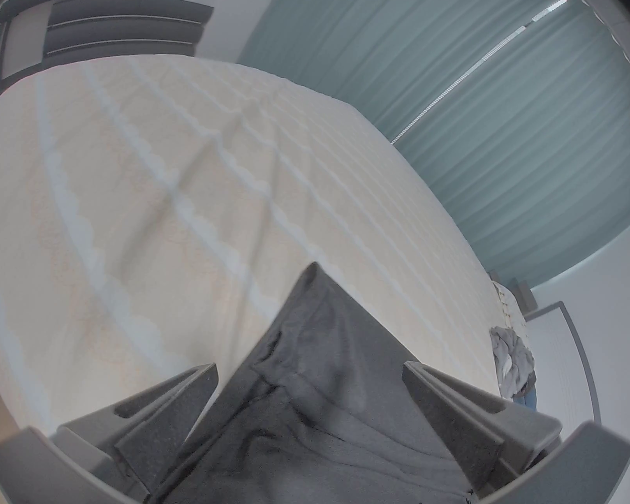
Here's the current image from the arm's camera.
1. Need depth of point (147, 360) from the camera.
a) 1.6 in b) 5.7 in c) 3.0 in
c) 3.0 in
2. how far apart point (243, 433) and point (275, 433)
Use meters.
0.018 m
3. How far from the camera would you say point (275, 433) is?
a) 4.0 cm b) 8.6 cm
b) 8.6 cm
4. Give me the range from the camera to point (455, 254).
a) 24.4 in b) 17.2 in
a) 24.4 in
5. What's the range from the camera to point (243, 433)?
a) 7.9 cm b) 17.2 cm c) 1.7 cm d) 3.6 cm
a) 7.9 cm
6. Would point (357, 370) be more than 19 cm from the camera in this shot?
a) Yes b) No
b) No
